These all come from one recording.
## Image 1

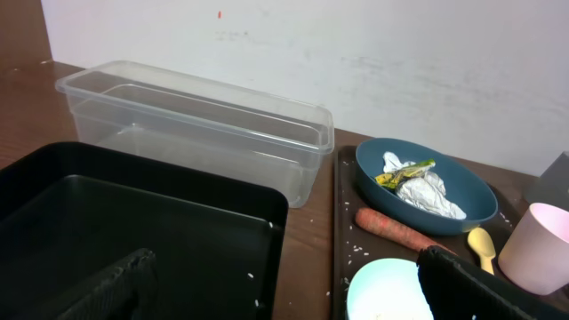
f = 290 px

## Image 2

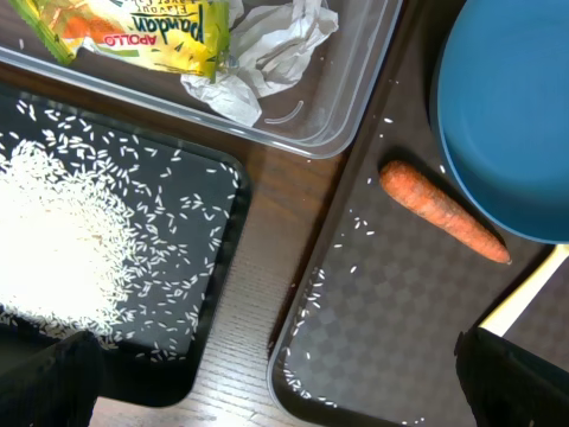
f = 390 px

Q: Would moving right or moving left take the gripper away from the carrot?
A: left
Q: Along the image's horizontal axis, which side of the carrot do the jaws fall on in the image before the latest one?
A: left
